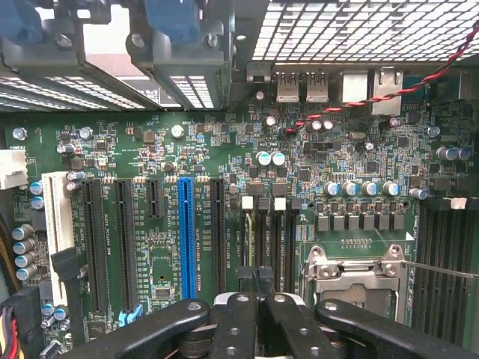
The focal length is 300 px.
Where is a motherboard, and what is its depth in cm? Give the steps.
Location: (168, 201)
Endpoints: (20, 233), (419, 210)
Span in pixels = √((419 − 20)² + (233 − 210)²) = 400 px
Physical span ≈ 26.9 cm
Depth = focal length × physical span / span in pixels = 300 × 26.9 / 400 = 20.2 cm
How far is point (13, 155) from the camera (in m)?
0.178
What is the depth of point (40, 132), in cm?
18.9
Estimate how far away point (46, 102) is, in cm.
15.0
